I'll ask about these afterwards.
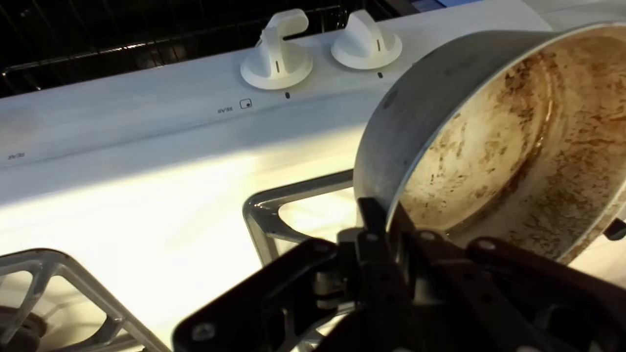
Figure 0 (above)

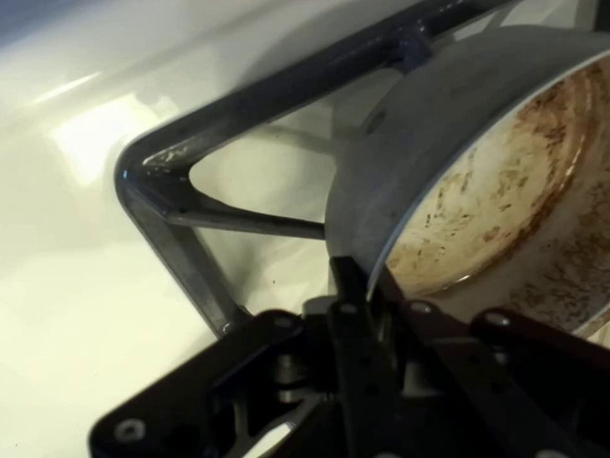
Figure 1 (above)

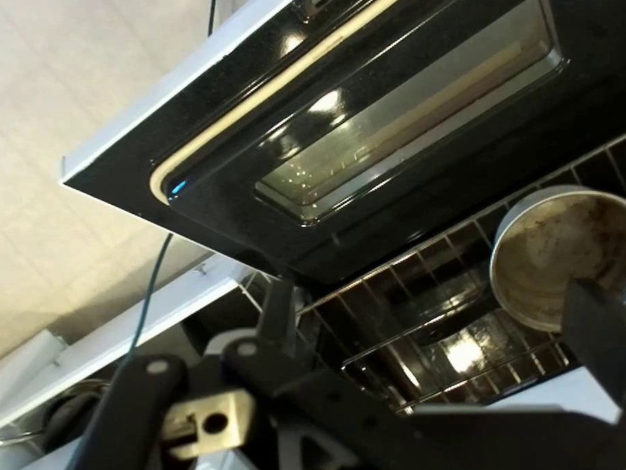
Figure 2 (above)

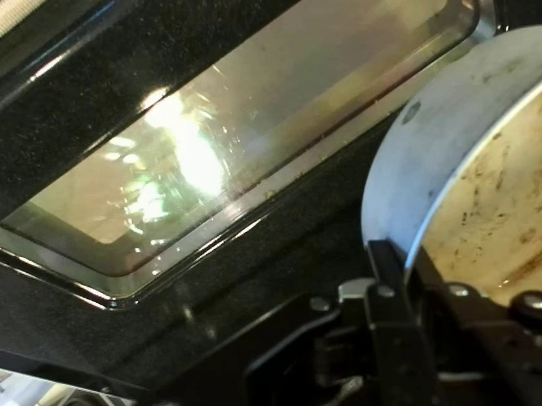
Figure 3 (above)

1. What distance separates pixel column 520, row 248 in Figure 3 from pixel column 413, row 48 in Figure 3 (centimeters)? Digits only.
21.6
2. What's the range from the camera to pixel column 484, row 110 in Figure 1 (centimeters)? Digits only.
13.1
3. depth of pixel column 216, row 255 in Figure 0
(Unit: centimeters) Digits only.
32.4
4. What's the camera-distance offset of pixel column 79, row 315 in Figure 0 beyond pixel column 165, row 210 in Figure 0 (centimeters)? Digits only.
7.3
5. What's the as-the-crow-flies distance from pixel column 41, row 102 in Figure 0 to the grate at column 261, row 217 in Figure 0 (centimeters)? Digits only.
20.3
